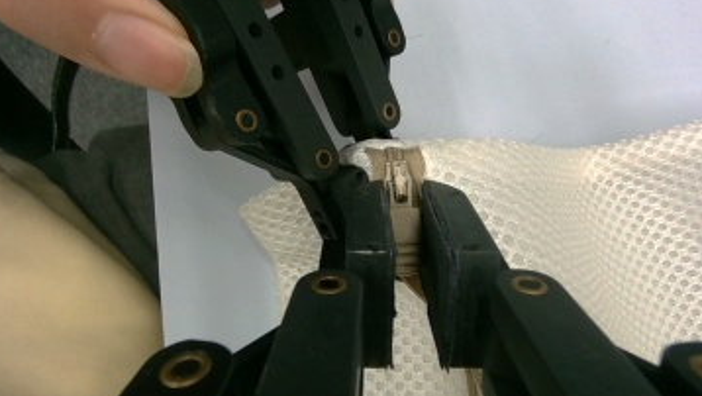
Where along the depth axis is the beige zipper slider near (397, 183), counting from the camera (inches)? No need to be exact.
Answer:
4 in
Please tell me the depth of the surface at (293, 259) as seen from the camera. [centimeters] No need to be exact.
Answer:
17 cm
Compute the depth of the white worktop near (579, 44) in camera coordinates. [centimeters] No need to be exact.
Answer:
19 cm
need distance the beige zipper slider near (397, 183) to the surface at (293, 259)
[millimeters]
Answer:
83 mm
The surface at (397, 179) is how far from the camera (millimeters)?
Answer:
95 mm
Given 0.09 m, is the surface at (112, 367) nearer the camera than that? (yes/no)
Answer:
no
